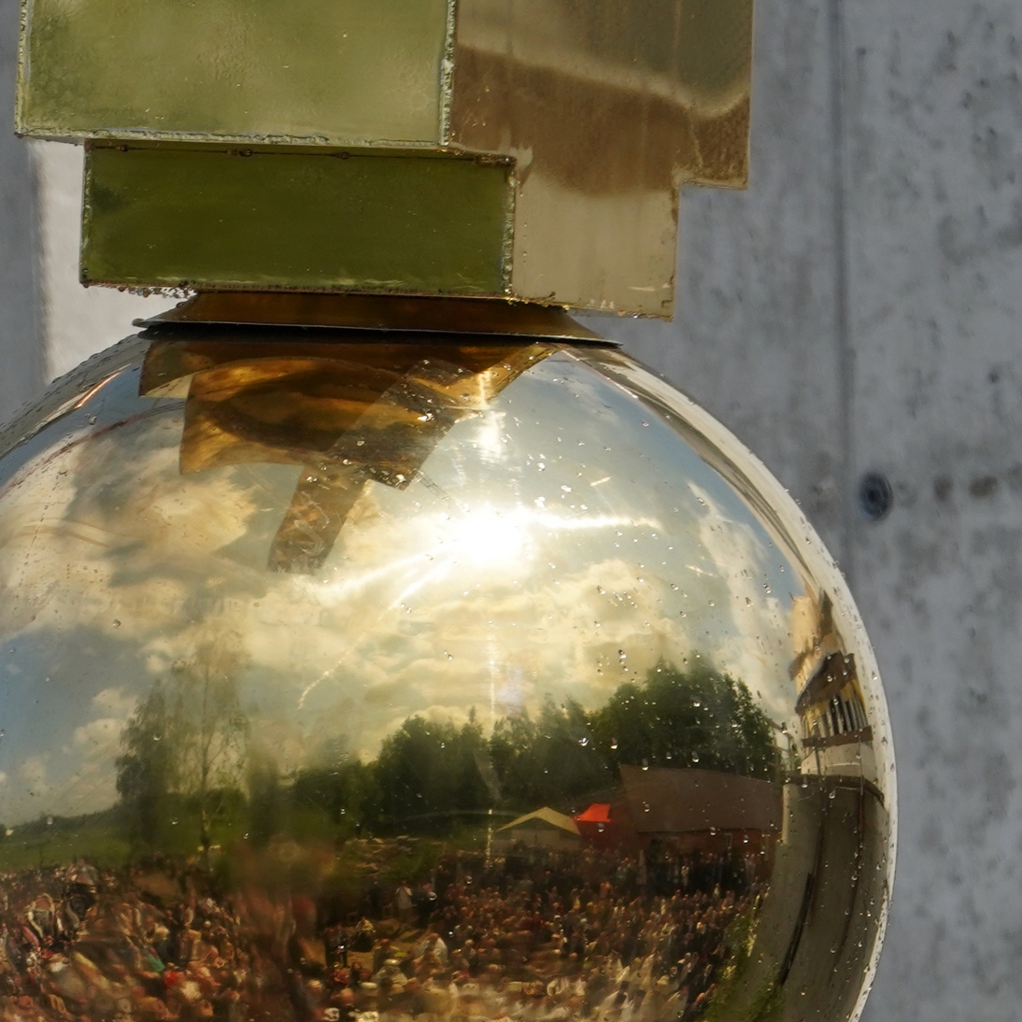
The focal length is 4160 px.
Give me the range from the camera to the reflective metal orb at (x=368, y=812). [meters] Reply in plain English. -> It's about 1.67 m away.
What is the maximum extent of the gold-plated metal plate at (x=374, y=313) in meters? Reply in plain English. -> My estimate is 0.20 m.
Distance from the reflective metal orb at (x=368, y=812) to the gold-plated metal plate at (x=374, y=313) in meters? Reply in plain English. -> I get 0.26 m.
